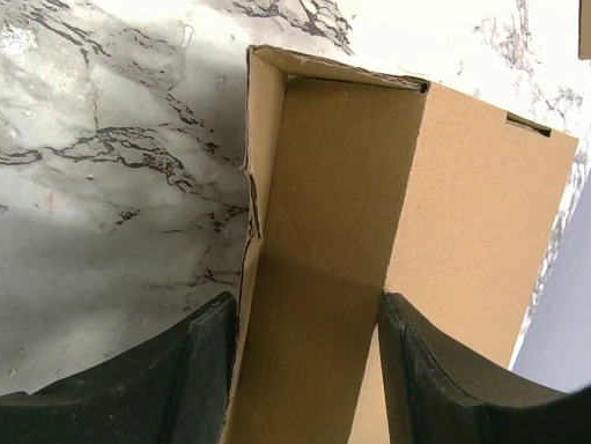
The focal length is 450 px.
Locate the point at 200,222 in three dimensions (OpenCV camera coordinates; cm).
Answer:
(-3.3, 0.0, 16.2)

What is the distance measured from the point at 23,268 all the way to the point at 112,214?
27 mm

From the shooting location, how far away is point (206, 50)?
0.478 ft

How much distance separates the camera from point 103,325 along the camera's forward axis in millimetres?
146

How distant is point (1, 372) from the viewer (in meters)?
0.128

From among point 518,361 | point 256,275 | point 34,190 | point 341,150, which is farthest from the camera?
point 518,361

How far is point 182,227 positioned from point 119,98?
4.6cm

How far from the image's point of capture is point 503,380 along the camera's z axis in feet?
0.237

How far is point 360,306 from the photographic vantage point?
151 millimetres

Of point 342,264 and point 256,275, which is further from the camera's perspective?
point 256,275

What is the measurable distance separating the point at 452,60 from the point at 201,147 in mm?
169

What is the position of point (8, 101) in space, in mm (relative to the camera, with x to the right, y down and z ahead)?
(-68, -28, 113)

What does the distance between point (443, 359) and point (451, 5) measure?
0.702ft

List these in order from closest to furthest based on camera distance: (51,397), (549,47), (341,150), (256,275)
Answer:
(51,397), (341,150), (256,275), (549,47)

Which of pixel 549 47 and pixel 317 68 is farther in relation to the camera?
pixel 549 47

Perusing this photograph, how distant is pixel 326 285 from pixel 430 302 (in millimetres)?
46

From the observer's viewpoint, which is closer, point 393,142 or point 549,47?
point 393,142

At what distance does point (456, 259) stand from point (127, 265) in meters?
0.122

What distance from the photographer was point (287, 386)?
0.172m

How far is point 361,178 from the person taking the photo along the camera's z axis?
5.78 inches

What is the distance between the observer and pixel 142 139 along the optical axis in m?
0.139

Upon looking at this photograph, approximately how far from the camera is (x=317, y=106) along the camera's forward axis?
0.507 ft

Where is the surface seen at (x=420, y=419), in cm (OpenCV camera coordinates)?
(2.2, 3.5, 7.6)
